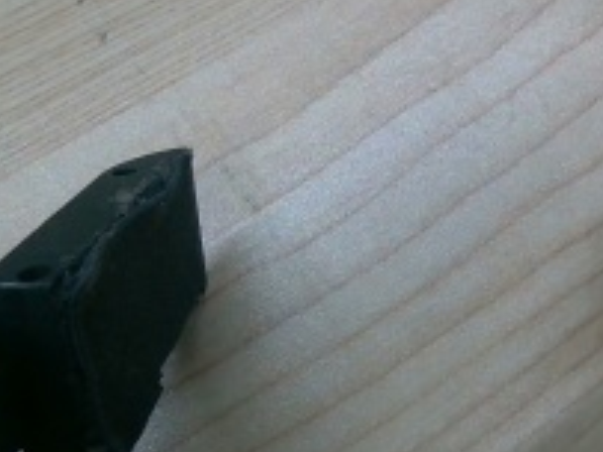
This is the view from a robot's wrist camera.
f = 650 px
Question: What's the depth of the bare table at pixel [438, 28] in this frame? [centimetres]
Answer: 11.9 centimetres

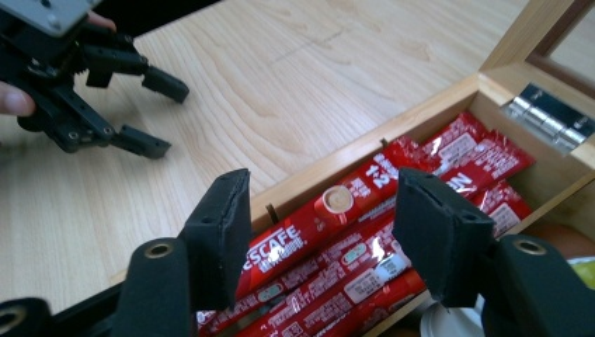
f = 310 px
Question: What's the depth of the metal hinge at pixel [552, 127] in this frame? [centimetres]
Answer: 15.7 centimetres

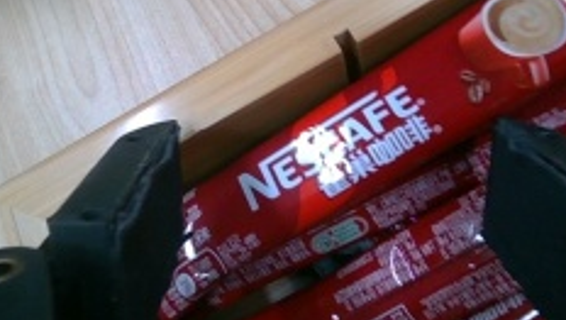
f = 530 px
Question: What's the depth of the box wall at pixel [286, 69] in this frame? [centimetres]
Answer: 10.2 centimetres

